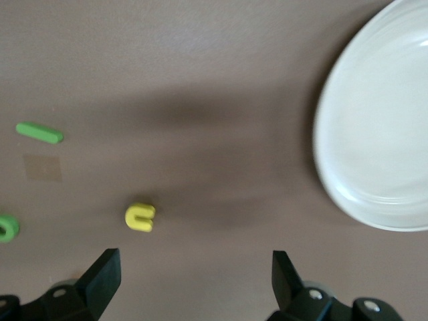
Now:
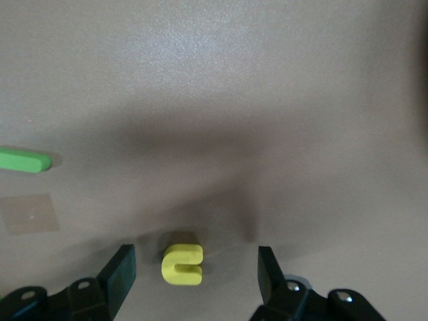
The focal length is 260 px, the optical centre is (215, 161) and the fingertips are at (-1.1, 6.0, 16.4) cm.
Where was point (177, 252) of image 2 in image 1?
[137, 207]
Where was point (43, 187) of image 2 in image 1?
[55, 152]
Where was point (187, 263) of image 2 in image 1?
[143, 216]
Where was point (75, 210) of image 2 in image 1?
[75, 170]
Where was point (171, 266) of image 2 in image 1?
[132, 216]
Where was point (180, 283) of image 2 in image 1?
[137, 228]
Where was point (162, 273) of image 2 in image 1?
[126, 220]
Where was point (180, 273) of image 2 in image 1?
[138, 221]
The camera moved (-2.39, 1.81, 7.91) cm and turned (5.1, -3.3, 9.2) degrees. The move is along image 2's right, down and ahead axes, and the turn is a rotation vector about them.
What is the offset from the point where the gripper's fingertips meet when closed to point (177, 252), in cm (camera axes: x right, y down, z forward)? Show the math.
Same point in image 1: (137, 207)
Lens distortion: small, but the shift is too small to rely on once the turn is undone
Depth by eye ~ 15.2 cm
Right of the camera = (x - centre x) * depth / focal length = (177 - 215) * 15.2 / 260 = -2.2 cm
Down from the camera = (y - centre y) * depth / focal length = (252 - 161) * 15.2 / 260 = 5.3 cm
Offset = (right, down, depth) - fingertips = (-2.2, 5.3, 15.2) - (-1.1, 6.0, 16.4) = (-1.1, -0.7, -1.2) cm
Between the fingers? yes
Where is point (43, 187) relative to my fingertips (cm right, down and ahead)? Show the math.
Same point in image 1: (55, 152)
Lens distortion: small
Without the rotation = (55, 152) rotated by (-5.1, 3.3, -9.2) degrees = (77, 199)
Parallax in x = 77 - 43 = 34 px
Pixels from centre = 77 - 215 = -138 px
Depth = (focal length * move right - pixels from centre * move ahead) / parallax = (260 * (-2.39) - (-138) * 7.91) / 34 = (-621.4 - (-1091.58)) / 34 = 470.18 / 34 = 13.8 cm
Right of the camera ~ -9.3 cm
Down from the camera ~ 1.4 cm
Offset = (right, down, depth) - fingertips = (-9.3, 1.4, 13.8) - (-1.1, 6.0, 16.4) = (-8.2, -4.6, -2.6) cm
Between the fingers? no
